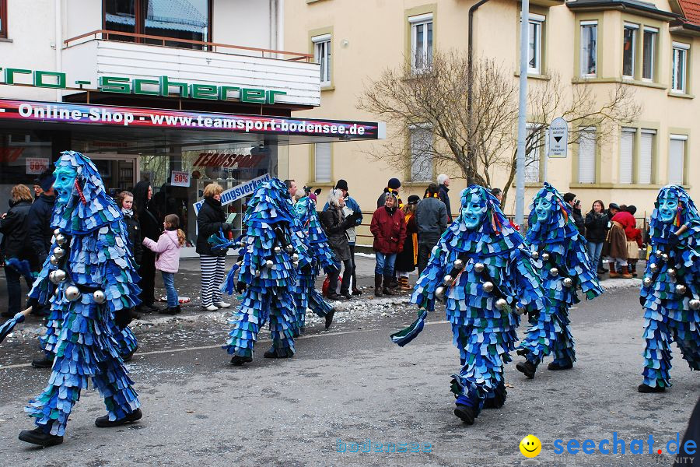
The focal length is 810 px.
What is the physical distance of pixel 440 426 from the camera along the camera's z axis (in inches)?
236

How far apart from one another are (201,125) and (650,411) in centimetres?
1083

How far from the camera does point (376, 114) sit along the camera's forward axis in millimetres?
23328

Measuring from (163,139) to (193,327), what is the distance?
774 cm

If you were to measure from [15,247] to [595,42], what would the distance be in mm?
19031

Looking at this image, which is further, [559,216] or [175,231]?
[175,231]

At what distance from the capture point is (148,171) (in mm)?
17891

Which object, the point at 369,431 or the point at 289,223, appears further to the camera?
the point at 289,223

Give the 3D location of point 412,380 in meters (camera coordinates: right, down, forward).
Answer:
(0.58, 1.36, 7.50)

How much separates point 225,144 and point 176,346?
9699mm

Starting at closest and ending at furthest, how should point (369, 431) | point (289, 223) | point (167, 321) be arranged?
point (369, 431)
point (289, 223)
point (167, 321)

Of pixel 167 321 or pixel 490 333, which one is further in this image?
pixel 167 321

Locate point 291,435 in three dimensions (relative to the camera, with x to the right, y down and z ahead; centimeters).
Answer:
(-42, 143, 573)

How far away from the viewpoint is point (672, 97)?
86.9 ft

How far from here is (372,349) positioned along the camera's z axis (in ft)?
29.8

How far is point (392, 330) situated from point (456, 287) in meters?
4.43

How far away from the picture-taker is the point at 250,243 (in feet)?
27.9

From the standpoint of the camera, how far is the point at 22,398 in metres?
6.91

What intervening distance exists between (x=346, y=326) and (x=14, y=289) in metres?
4.32

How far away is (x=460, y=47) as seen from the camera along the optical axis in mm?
21641

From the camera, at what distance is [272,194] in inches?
337

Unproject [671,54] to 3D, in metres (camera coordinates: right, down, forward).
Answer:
(10.44, -5.82, 26.33)

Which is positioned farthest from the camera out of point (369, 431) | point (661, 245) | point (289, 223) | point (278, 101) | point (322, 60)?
point (322, 60)
